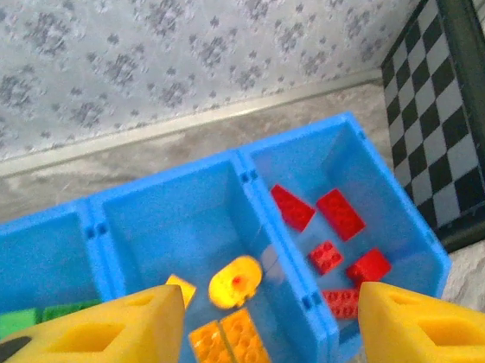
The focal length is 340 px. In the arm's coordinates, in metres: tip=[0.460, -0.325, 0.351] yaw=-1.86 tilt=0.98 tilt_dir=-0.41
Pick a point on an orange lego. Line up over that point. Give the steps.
Orange lego: at (213, 358)
Going straight down, the gripper lands at: (220, 352)
Offset right in the picture ≈ -0.006 m
Offset up in the picture ≈ -0.006 m
Picture right, in the arm's axes = (cos(yaw), sin(yaw)) = (cos(-1.86), sin(-1.86)) = (-0.285, -0.958)
Picture up, in the arm's axes = (-sin(yaw), cos(yaw)) = (0.958, -0.285)
Move = offset right × picture right + offset up × picture up = -0.006 × (-0.285, -0.958) + (-0.006) × (0.958, -0.285) = (-0.004, 0.007) m
Target = tip + move = (0.460, -0.325) + (-0.004, 0.007) = (0.456, -0.318) m
Distance to move = √((-0.004)² + 0.007²) = 0.008 m
Already lined up (within 0.02 m)? 0.008 < 0.02, so yes
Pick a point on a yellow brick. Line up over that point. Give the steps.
Yellow brick: at (250, 353)
Going straight down, the gripper lands at: (220, 352)
Offset right in the picture ≈ 0.032 m
Offset up in the picture ≈ -0.001 m
Picture right, in the arm's axes = (cos(yaw), sin(yaw)) = (cos(-1.86), sin(-1.86)) = (-0.285, -0.958)
Picture up, in the arm's axes = (-sin(yaw), cos(yaw)) = (0.958, -0.285)
Move = offset right × picture right + offset up × picture up = 0.032 × (-0.285, -0.958) + (-0.001) × (0.958, -0.285) = (-0.010, -0.030) m
Target = tip + move = (0.460, -0.325) + (-0.010, -0.030) = (0.450, -0.355) m
Distance to move = √((-0.010)² + (-0.030)²) = 0.032 m
Already lined up (within 0.02 m)? 0.032 ≥ 0.02, so no
